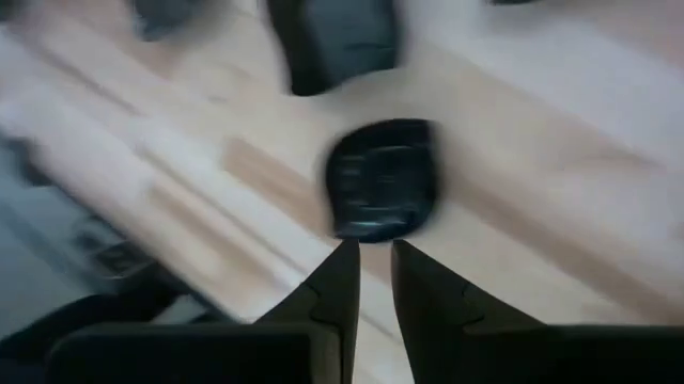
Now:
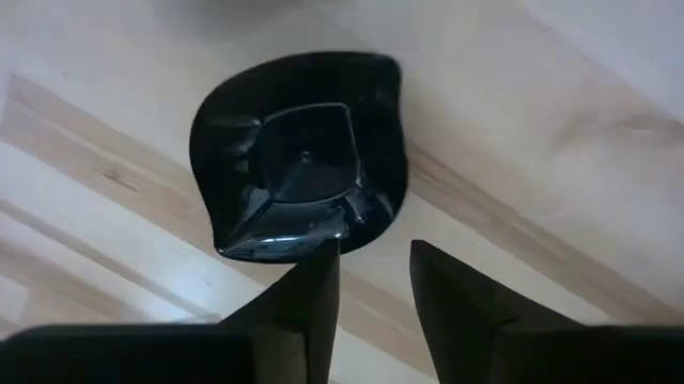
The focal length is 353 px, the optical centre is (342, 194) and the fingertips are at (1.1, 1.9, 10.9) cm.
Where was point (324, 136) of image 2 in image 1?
[396, 165]
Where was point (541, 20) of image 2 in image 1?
[535, 94]
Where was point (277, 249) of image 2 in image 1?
[366, 230]
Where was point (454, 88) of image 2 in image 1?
[482, 136]
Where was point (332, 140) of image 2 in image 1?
[401, 168]
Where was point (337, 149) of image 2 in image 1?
[401, 173]
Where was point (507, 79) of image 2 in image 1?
[516, 130]
